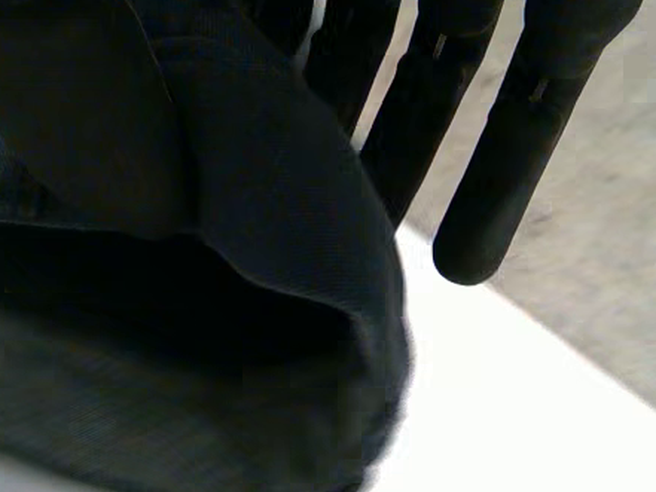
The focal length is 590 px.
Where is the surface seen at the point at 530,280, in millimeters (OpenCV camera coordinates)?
(188, 32, 561)

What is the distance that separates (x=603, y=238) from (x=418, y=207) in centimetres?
16.5

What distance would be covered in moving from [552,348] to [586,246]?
0.322 ft

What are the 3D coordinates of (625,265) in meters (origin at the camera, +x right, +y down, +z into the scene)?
(0.261, 0.017, 0.534)

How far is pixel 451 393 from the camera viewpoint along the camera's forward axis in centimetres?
35.4

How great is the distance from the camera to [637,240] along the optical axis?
0.529 meters

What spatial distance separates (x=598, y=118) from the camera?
0.525 meters

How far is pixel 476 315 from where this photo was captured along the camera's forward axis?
47.6cm

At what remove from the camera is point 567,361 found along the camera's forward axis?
20.36 inches

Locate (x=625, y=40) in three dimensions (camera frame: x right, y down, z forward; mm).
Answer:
(247, -171, 509)

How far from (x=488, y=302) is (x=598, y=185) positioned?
0.468 ft

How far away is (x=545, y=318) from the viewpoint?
0.560 metres

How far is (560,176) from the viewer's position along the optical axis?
54.1 cm

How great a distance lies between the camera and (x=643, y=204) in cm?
52.3

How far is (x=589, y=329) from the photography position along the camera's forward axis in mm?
550
